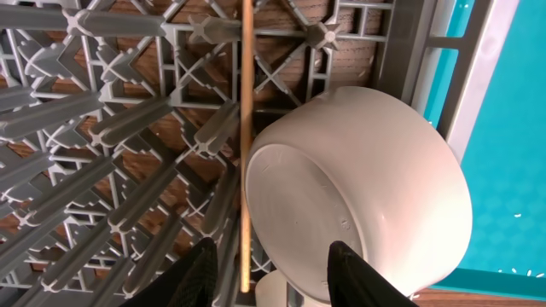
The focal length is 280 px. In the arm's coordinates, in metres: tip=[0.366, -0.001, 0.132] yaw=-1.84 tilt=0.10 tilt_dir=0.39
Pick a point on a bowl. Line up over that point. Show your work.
Bowl: pixel (384, 196)
Going straight down, the gripper lands at: (277, 192)
Gap right in the image ~ 0.039 m
Gap up in the image ~ 0.016 m
Image right, in the arm's axes = (cos(yaw), sin(yaw)) = (cos(-1.84), sin(-1.84)) = (-0.266, -0.964)
Image up, in the arm's axes = (-sin(yaw), cos(yaw)) = (0.964, -0.266)
Move = gap right * image right + gap up * image up = 0.039 * (-0.266, -0.964) + 0.016 * (0.964, -0.266) = (0.005, -0.042) m
Goal = tip + move = (0.366, -0.001) + (0.005, -0.042) = (0.371, -0.043) m
Distance to move = sqrt(0.005**2 + (-0.042)**2) = 0.042 m
Lined up to begin with (within 0.02 m)? 0.042 >= 0.02, so no
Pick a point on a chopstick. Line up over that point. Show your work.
Chopstick: pixel (246, 128)
Going straight down, the gripper lands at: (277, 192)
Gap right in the image ~ -0.026 m
Gap up in the image ~ 0.011 m
Image right, in the arm's axes = (cos(yaw), sin(yaw)) = (cos(-1.84), sin(-1.84)) = (-0.266, -0.964)
Image up, in the arm's axes = (-sin(yaw), cos(yaw)) = (0.964, -0.266)
Move = gap right * image right + gap up * image up = -0.026 * (-0.266, -0.964) + 0.011 * (0.964, -0.266) = (0.018, 0.022) m
Goal = tip + move = (0.366, -0.001) + (0.018, 0.022) = (0.384, 0.021) m
Distance to move = sqrt(0.018**2 + 0.022**2) = 0.028 m
Lined up to begin with (within 0.02 m)? 0.028 >= 0.02, so no
